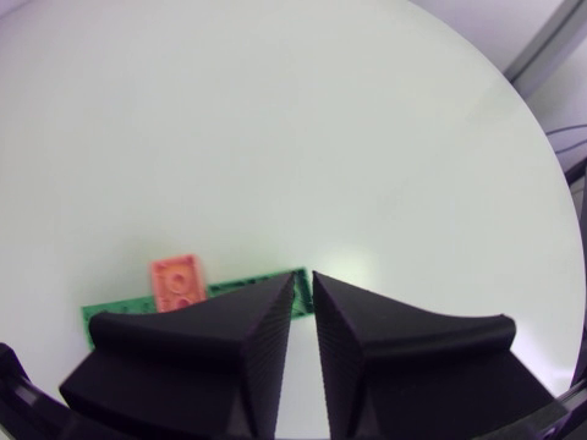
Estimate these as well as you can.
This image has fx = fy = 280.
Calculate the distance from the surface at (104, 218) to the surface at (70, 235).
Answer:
approximately 3.8 centimetres
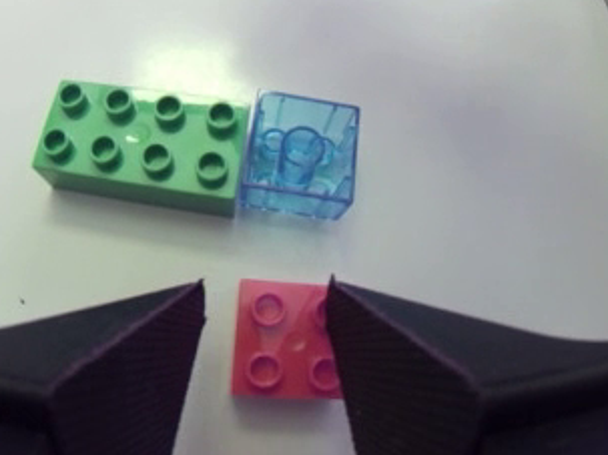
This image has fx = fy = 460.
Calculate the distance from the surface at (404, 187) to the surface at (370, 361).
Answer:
approximately 8.9 centimetres
